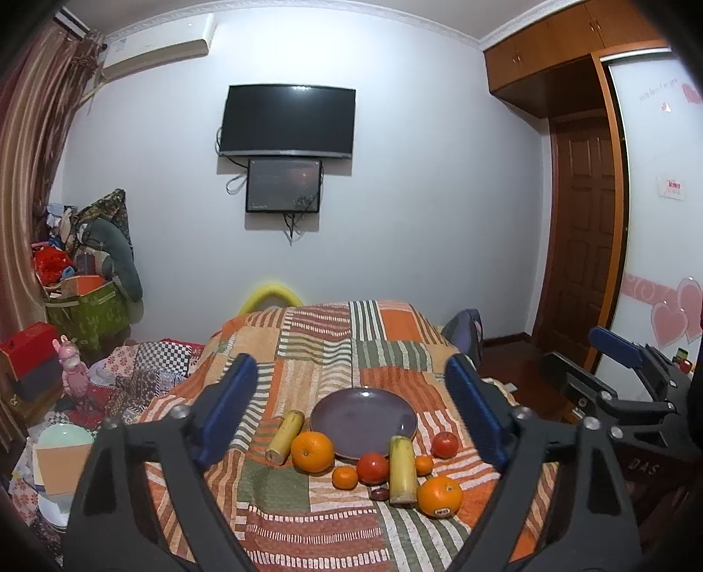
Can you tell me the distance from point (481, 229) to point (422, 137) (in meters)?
0.755

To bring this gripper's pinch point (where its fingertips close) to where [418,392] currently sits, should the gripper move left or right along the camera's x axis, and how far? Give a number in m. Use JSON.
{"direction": "right", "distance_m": 0.143}

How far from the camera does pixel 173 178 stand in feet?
3.966

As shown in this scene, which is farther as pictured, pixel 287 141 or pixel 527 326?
pixel 527 326

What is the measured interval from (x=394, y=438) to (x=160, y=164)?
1.702 meters

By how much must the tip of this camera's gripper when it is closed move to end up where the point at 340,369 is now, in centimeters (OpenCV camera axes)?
(-2.9, 17.0, 49.2)

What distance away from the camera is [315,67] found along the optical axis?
1228mm

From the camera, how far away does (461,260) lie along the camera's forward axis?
174.2 cm

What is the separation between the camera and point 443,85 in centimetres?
140.9

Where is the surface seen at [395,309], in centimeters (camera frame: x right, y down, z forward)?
(14.9, 8.9, 93.6)

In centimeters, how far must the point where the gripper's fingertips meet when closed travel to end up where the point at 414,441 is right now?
37.9

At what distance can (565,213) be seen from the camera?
1615 millimetres

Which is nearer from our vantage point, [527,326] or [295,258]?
[295,258]

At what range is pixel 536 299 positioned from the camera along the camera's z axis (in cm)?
197.0

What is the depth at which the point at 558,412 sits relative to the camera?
3.706 ft

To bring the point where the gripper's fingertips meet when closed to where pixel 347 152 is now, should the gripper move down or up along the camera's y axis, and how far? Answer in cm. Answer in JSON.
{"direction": "up", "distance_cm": 74.8}

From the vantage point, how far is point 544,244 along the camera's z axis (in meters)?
1.866

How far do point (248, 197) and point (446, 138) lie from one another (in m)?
1.280

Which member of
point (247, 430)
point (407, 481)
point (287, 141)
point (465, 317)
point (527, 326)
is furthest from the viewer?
point (527, 326)

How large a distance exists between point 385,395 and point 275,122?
4.521ft

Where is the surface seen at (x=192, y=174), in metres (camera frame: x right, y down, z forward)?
(-0.901, -0.612, 1.235)

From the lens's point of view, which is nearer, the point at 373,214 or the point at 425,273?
the point at 373,214

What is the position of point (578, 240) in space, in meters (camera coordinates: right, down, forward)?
(1.728, -0.329, 1.515)

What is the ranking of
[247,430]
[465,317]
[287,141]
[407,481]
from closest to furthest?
[407,481], [247,430], [287,141], [465,317]

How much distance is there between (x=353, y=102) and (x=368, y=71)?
1.026 feet

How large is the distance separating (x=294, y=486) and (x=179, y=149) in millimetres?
1650

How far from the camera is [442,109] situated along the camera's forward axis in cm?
145.6
